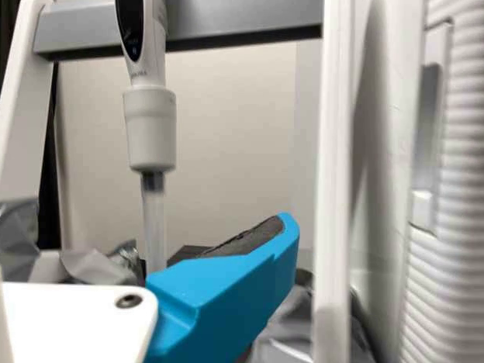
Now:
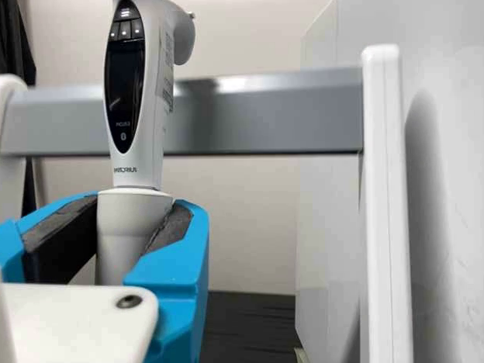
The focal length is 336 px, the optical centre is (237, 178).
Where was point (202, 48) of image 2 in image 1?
hidden
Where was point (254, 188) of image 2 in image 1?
[260, 158]
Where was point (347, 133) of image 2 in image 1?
[310, 12]
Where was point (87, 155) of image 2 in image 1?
[101, 49]
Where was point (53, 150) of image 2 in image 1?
[74, 47]
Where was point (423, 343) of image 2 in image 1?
[373, 194]
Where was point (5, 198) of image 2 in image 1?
[35, 91]
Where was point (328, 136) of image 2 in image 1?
[295, 15]
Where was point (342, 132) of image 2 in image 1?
[306, 11]
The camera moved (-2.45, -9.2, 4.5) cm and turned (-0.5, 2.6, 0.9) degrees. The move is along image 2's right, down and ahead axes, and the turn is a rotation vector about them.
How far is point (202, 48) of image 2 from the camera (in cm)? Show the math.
In image 1: hidden, so can't triangulate
Estimated depth ≈ 89.7 cm
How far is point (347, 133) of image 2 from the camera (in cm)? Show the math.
In image 1: (310, 12)
Lens distortion: small
Without the rotation = (310, 12) rotated by (0.5, -2.6, -0.9) degrees = (292, 9)
Shift in y = 9 - 133 = -124 px
Pixels from centre = 9 - 178 = -169 px
Depth = (focal length × move down - pixels from centre × move ahead) / shift = (336 × (-9.2) - (-169) × 4.5) / (-124) = (-3091.2 - (-760.5)) / (-124) = -2330.7 / (-124) = 18.8 cm
